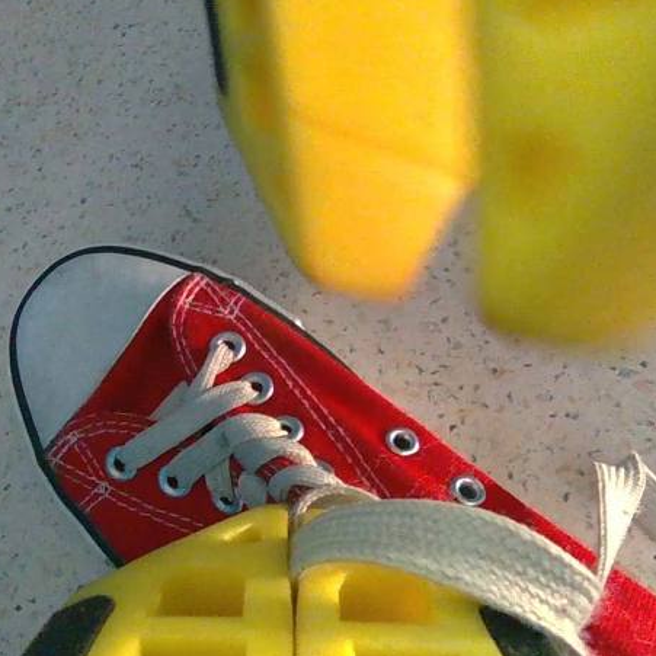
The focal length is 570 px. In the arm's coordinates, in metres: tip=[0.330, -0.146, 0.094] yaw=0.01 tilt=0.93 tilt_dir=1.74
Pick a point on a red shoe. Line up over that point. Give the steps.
Red shoe: at (346, 410)
Spot straight below the gripper: (356, 571)
Gap right in the picture ≈ 0.003 m
Gap up in the picture ≈ 0.037 m
Picture right, in the arm's axes = (cos(yaw), sin(yaw)) = (cos(0.01), sin(0.01)) = (1.000, 0.010)
Picture up, in the arm's axes = (-sin(yaw), cos(yaw)) = (-0.010, 1.000)
Move = gap right * picture right + gap up * picture up = 0.003 * (1.000, 0.010) + 0.037 * (-0.010, 1.000) = (0.003, 0.037) m
Goal = tip + move = (0.330, -0.146) + (0.003, 0.037) = (0.333, -0.109) m
Length of the move = sqrt(0.003^2 + 0.037^2) = 0.037 m
Lined up to begin with (within 0.02 m)? 0.037 >= 0.02, so no
